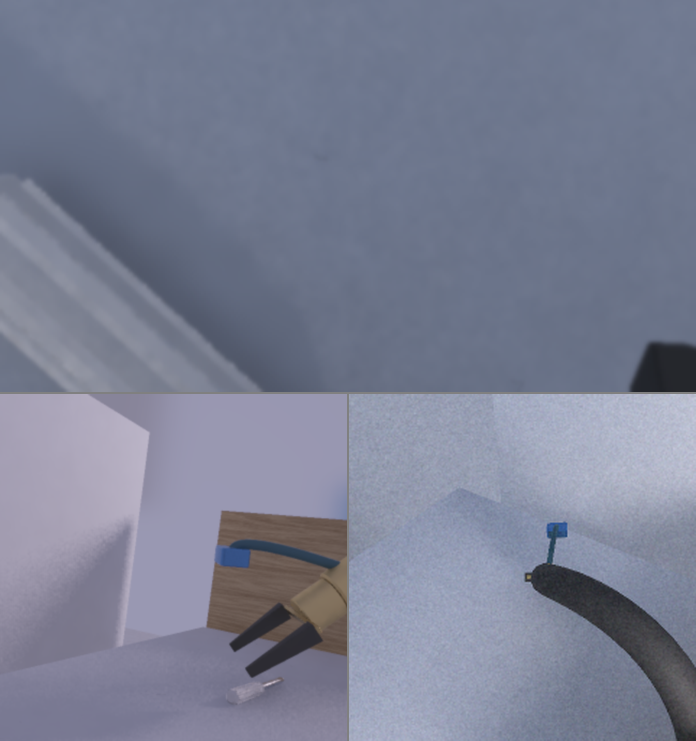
Distance from the point at (x=517, y=363) to the screwdriver seen at (x=157, y=383)?
A: 6 centimeters B: 4 centimeters
Answer:
A
distance from camera to the screwdriver seen at (x=157, y=383)?
A: 24 centimeters B: 38 centimeters C: 15 centimeters
Answer:
C
Estimate how far from the lens the point at (x=211, y=93) is.
A: 9 centimeters B: 29 centimeters C: 50 centimeters D: 17 centimeters
Answer:
D
For this image, determine the depth of the point at (x=692, y=234).
A: 17 centimeters B: 8 centimeters
Answer:
A
Estimate depth: the point at (x=692, y=292).
A: 37 centimeters B: 8 centimeters C: 17 centimeters D: 79 centimeters
Answer:
C
Estimate the true distance between the point at (x=692, y=292) and the point at (x=211, y=93).
A: 33 centimeters B: 9 centimeters C: 17 centimeters
Answer:
B
Need depth of the point at (x=517, y=363) from the camera.
A: 37 centimeters B: 17 centimeters C: 80 centimeters
Answer:
B
